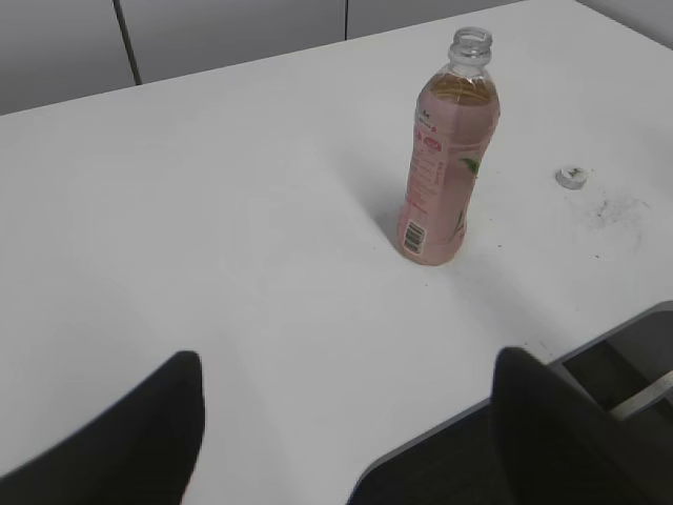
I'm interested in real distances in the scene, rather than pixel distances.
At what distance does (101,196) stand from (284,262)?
212 millimetres

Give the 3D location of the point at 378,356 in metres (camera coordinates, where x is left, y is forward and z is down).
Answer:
(-0.033, 0.416, 0.097)

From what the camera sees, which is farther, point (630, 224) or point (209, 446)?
point (630, 224)

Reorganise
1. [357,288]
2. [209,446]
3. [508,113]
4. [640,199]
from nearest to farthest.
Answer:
[209,446], [357,288], [640,199], [508,113]

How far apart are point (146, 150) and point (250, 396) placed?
1.091 feet

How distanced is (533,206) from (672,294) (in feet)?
0.480

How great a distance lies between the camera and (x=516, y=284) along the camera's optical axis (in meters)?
0.470

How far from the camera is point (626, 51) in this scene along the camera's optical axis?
78.3 cm

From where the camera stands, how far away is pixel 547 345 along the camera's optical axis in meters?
0.426

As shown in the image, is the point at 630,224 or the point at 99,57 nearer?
the point at 630,224

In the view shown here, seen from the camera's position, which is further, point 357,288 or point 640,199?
point 640,199

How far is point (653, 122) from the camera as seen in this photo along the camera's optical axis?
0.651 meters

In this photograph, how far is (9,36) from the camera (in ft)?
2.238

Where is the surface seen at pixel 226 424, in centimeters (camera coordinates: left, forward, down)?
(7.9, 37.6, 13.7)

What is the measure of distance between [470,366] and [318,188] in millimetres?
245

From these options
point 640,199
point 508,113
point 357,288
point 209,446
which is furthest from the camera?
point 508,113

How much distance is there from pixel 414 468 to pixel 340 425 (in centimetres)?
6.0

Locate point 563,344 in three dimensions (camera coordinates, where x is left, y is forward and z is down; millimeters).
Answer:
(-186, 427, 89)

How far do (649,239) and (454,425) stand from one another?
287 millimetres

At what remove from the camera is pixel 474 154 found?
38.8 cm

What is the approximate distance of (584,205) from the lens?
1.787 feet

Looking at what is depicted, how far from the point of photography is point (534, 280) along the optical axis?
47.4 centimetres

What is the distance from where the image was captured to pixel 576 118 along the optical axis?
658 millimetres
